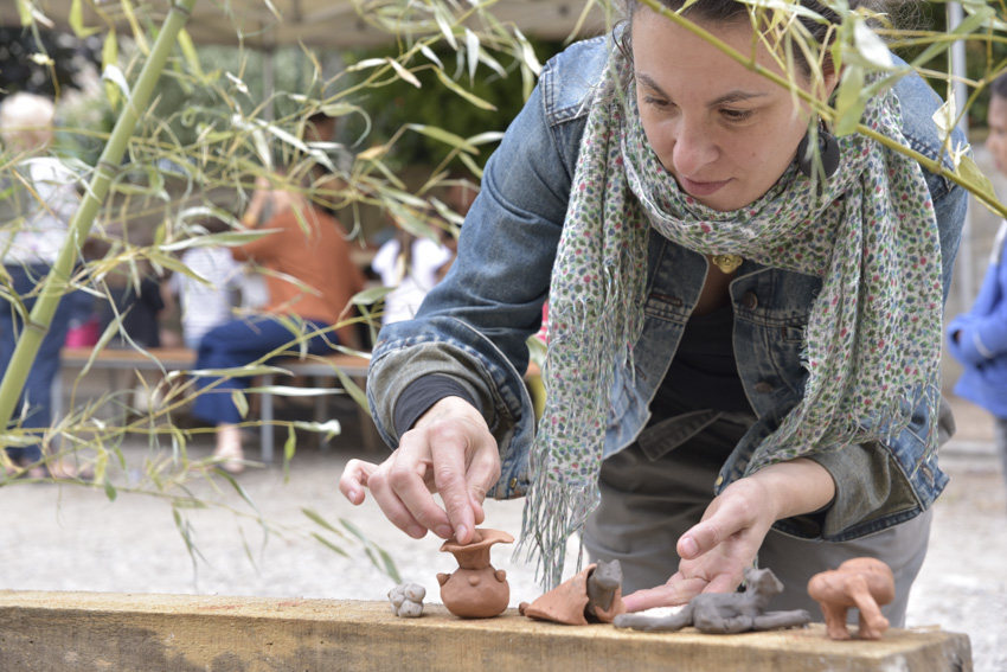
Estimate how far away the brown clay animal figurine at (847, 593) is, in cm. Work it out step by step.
Endpoints: (808, 592), (894, 592)
Real size ≈ 8.5 cm
Size in the image = 894 - 808 = 86 px
Focal length ≈ 1040 px
Distance from the camera = focal length × real size / size in the image = 1040 × 8.5 / 86 = 102.8 cm
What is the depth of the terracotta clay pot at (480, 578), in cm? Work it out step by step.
Endpoints: (478, 528), (478, 618)
Real size ≈ 10.6 cm
Size in the image = 618 - 528 = 90 px
Distance from the camera = focal length × real size / size in the image = 1040 × 10.6 / 90 = 122.5 cm
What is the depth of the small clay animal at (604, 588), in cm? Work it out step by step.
Endpoints: (598, 560), (597, 617)
Real size ≈ 6.3 cm
Size in the image = √((598 - 597)² + (617 - 560)²) = 57 px
Distance from the camera = focal length × real size / size in the image = 1040 × 6.3 / 57 = 114.9 cm
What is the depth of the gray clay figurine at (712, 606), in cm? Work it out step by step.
Endpoints: (629, 627), (802, 609)
Real size ≈ 18.4 cm
Size in the image = √((802 - 629)² + (627 - 609)²) = 174 px
Distance from the camera = focal length × real size / size in the image = 1040 × 18.4 / 174 = 110.0 cm
